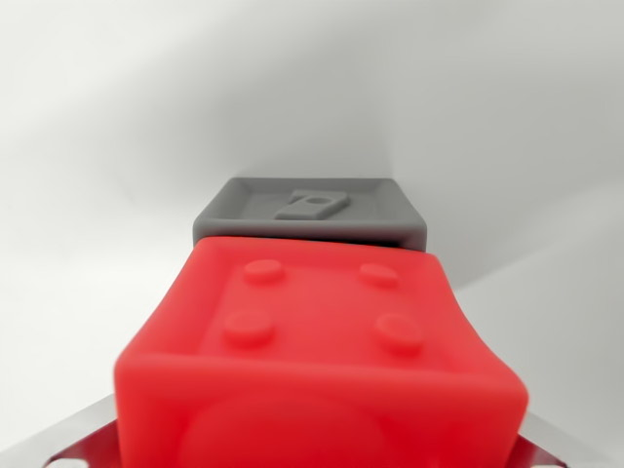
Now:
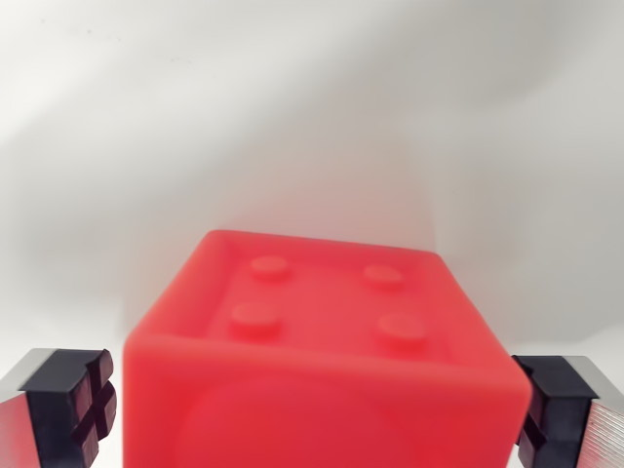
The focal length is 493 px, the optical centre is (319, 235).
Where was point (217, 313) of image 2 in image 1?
moved
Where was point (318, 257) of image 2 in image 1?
moved
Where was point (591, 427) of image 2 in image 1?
out of view
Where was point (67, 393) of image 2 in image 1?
out of view
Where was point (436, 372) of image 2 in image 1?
moved
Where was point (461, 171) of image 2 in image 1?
out of view
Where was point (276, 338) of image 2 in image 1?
moved
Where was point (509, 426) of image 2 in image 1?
moved
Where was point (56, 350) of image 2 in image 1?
out of view
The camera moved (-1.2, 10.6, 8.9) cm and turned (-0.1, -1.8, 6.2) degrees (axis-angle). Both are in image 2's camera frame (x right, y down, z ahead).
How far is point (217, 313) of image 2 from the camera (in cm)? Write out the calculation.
Match in image 1: it moved, so can't triangulate
Depth ≈ 7.6 cm
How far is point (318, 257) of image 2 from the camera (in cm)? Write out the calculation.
Match in image 1: it moved, so can't triangulate
Depth ≈ 9.9 cm
